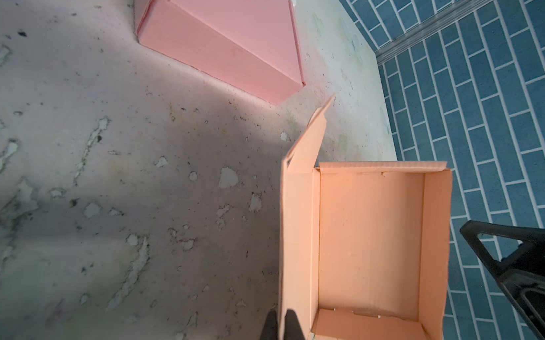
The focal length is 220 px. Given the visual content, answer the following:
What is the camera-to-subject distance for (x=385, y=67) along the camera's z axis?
81.9 centimetres

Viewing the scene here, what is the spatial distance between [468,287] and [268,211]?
0.70 meters

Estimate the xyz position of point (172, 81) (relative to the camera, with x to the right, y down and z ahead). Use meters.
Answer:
(-0.077, -0.063, 0.182)

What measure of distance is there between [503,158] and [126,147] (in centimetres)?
80.9

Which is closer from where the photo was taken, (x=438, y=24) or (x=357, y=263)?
(x=357, y=263)

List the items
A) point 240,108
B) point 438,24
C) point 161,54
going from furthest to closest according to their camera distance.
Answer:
point 438,24 → point 240,108 → point 161,54

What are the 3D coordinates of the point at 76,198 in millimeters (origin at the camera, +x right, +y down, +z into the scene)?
(-104, 15, 121)

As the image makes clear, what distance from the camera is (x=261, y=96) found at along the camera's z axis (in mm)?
253

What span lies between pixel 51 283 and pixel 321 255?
18.8 centimetres

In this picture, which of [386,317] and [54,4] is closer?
[54,4]

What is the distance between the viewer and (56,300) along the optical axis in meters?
0.10

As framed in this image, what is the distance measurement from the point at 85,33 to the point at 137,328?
16.8cm

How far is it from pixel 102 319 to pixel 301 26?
16.75 inches

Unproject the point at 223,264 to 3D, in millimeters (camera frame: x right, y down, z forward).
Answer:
(-38, 70, 171)

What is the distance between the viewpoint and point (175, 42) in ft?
0.57

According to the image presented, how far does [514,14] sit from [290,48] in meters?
0.75

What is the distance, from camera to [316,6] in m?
0.46

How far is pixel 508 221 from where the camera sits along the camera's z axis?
0.54 meters

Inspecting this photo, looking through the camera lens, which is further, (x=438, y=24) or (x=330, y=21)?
(x=438, y=24)

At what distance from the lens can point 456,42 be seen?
681 millimetres

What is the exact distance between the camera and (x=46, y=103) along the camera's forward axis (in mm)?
125

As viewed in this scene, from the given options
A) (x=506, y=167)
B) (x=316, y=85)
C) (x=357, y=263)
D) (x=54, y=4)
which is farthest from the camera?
(x=506, y=167)

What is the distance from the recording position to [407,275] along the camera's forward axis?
0.637 feet
